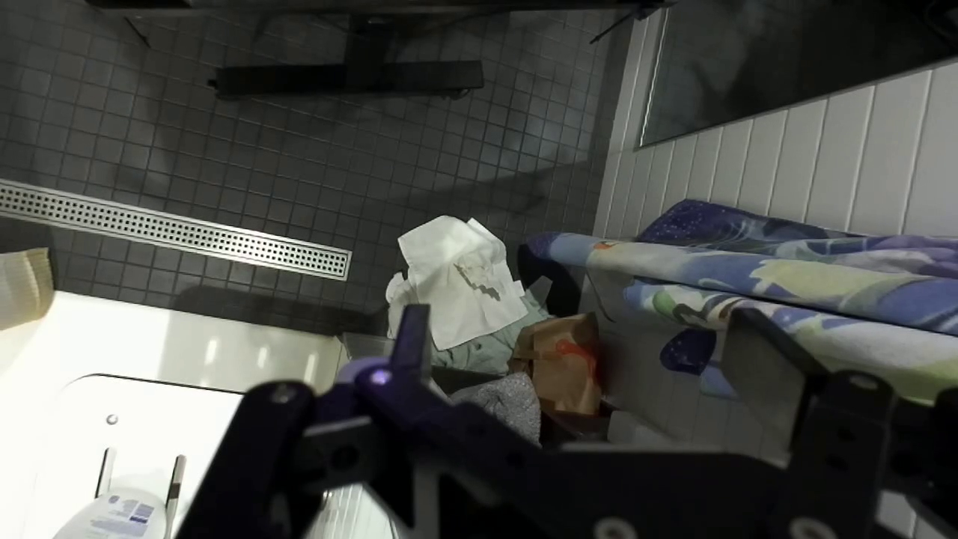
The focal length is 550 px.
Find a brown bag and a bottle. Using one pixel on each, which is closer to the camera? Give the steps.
Brown bag: at (562, 359), depth: about 115.1 cm
Bottle: at (120, 516), depth: about 68.3 cm
Compare the depths: 68.3 < 115.1
Answer: bottle
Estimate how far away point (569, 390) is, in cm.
112.8
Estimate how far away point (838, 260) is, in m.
0.654
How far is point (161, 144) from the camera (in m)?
1.115
